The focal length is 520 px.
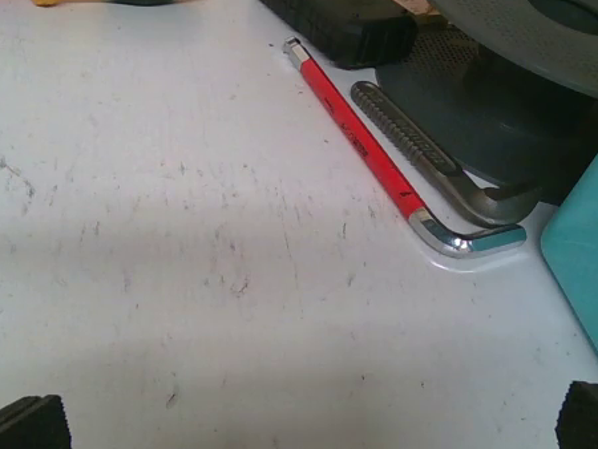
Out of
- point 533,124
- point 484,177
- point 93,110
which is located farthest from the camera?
point 533,124

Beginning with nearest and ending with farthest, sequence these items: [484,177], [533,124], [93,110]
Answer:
[93,110] → [484,177] → [533,124]

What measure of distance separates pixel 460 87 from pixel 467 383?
204mm

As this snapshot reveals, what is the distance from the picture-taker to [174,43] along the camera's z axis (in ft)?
1.024

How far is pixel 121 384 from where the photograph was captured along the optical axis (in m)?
0.166

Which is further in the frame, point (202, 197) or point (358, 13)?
point (358, 13)

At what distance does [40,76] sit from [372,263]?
19.3 centimetres

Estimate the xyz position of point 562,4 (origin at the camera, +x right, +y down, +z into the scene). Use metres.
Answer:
(0.162, -0.135, 0.318)

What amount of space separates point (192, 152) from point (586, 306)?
0.191 m

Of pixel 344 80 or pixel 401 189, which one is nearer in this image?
pixel 401 189

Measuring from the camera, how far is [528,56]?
24.3cm

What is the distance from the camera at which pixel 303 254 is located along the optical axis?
0.723ft

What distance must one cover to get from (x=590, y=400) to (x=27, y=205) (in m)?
0.203

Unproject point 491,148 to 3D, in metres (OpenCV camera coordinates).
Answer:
(0.109, -0.043, 0.293)

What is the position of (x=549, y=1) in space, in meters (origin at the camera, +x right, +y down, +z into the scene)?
(0.153, -0.136, 0.316)

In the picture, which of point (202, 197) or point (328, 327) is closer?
point (328, 327)

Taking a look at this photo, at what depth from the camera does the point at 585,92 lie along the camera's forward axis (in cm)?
23.8

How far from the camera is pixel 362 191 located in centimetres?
25.6

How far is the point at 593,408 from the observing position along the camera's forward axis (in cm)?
8.3

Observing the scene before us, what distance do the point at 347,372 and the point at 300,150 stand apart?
0.124 metres

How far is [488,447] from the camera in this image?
178 mm

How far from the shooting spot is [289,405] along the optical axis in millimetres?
173

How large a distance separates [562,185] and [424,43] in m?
0.144
